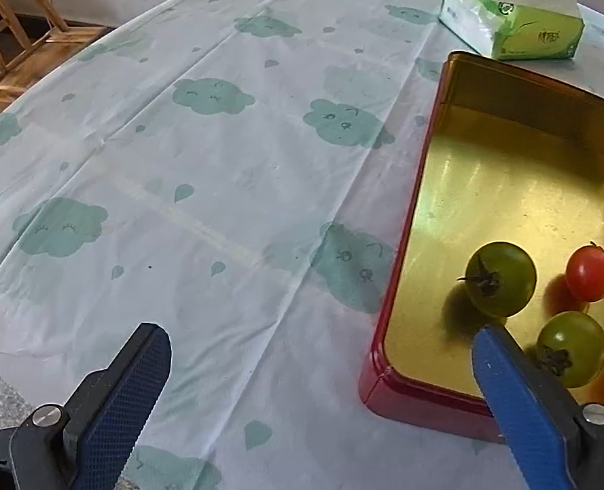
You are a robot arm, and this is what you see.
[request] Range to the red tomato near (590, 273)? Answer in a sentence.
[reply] That's 183 millimetres.
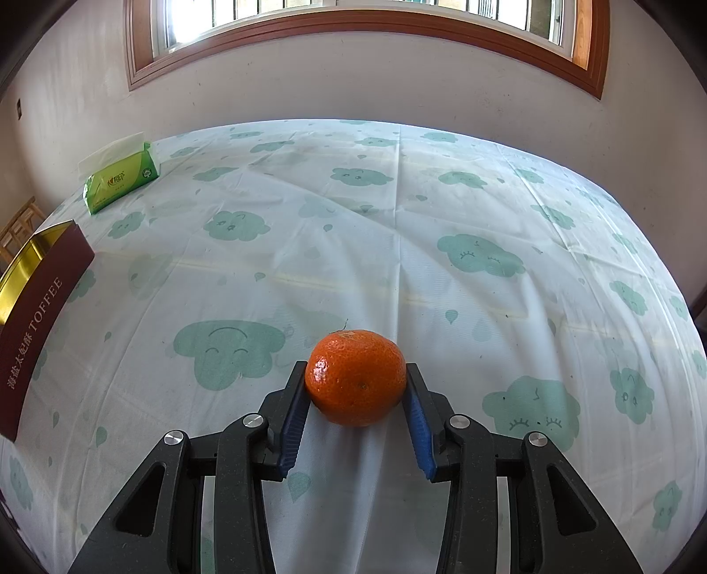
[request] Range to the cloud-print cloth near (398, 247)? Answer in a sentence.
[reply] That's 189 millimetres.
